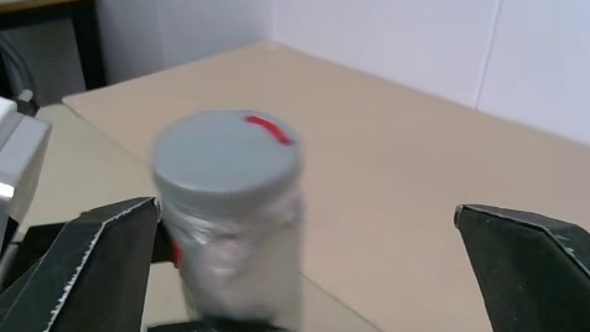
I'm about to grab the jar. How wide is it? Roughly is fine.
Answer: My estimate is 4 cm.
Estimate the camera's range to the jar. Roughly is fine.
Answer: It's 15 cm away.
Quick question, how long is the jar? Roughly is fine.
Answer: It's 7 cm long.
